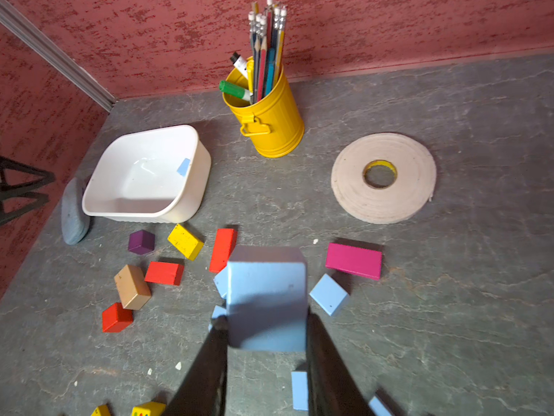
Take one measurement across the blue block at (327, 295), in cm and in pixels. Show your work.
Real span: about 2.9 cm
Edges: (319, 304), (338, 284)
Apparent span = sqrt((338 - 319)^2 + (304 - 284)^2) = 28 px
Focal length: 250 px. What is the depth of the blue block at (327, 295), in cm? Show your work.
Depth = focal length * real span / apparent span = 250 * 2.9 / 28 = 25.9 cm
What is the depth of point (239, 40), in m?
0.453
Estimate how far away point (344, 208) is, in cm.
32.4
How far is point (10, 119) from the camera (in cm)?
58.9
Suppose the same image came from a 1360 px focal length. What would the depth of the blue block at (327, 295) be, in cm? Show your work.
Depth = focal length * real span / apparent span = 1360 * 2.9 / 28 = 140.9 cm
